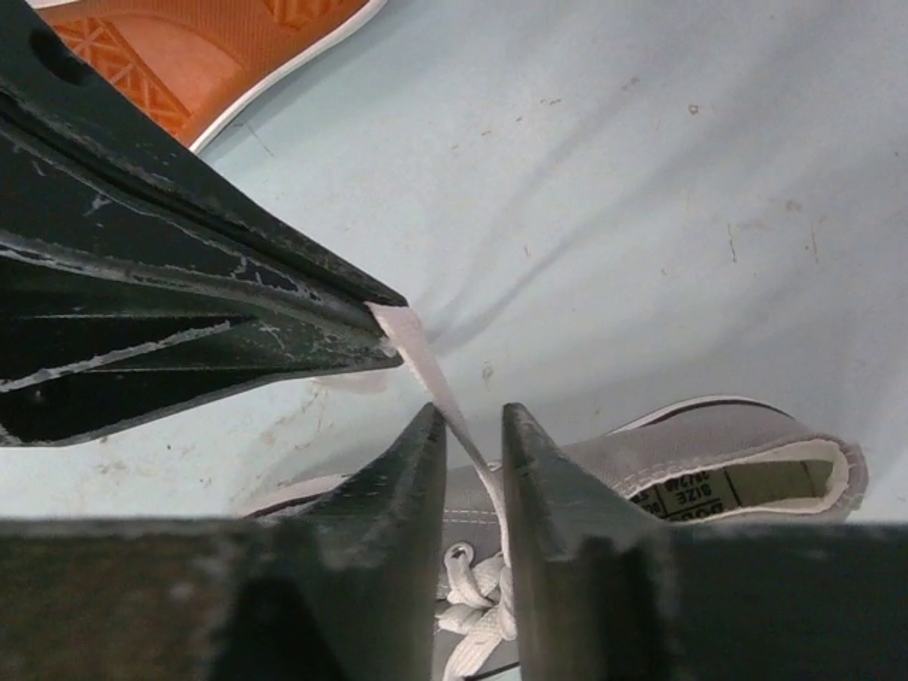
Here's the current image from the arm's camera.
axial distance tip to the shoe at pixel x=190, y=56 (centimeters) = 17.7
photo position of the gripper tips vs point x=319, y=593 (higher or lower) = higher
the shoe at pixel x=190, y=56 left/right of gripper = left
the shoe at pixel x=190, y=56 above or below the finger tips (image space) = above
